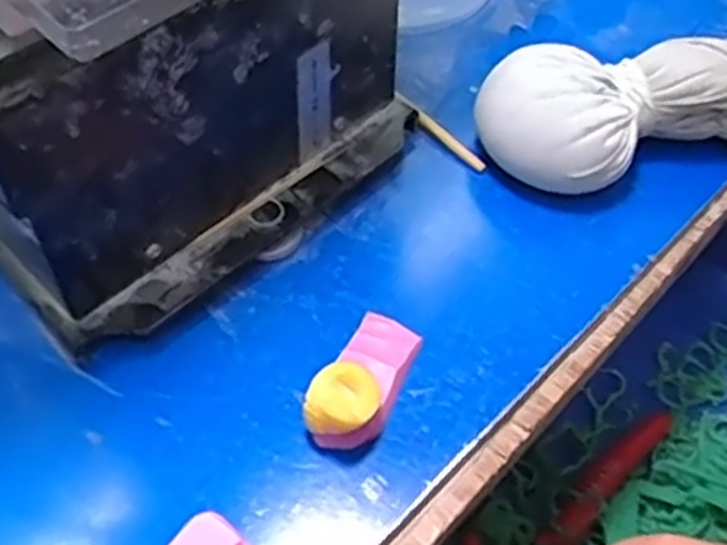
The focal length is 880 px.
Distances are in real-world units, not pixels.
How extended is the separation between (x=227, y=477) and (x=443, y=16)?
22.8 centimetres

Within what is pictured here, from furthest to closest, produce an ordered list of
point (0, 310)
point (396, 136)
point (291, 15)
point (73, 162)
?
point (396, 136)
point (0, 310)
point (291, 15)
point (73, 162)

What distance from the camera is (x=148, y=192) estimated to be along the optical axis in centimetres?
27.3

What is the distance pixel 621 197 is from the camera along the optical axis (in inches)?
13.21

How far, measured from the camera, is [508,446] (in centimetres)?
28.6

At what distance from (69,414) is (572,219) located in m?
0.19

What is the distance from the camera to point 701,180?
34.3 centimetres

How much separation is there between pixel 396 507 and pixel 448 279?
83mm

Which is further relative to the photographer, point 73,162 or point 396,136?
point 396,136

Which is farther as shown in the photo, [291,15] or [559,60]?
[559,60]

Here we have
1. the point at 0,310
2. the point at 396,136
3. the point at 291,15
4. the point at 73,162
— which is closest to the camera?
the point at 73,162

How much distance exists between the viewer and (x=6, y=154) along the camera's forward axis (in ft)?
0.71

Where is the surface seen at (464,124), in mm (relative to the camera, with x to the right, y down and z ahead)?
(42, -61, 360)

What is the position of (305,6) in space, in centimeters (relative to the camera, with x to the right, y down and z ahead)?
(-1.8, -8.2, 26.6)

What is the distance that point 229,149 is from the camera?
291 millimetres

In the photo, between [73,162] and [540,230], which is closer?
[73,162]

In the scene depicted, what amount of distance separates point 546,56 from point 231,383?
168mm

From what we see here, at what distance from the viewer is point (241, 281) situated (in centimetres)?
31.5

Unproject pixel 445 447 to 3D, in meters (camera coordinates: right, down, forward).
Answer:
(0.025, 0.053, 0.280)

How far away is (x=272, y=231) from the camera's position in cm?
31.1

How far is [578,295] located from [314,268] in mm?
94

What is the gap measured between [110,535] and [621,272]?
0.19 meters

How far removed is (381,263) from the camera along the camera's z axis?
1.047 ft
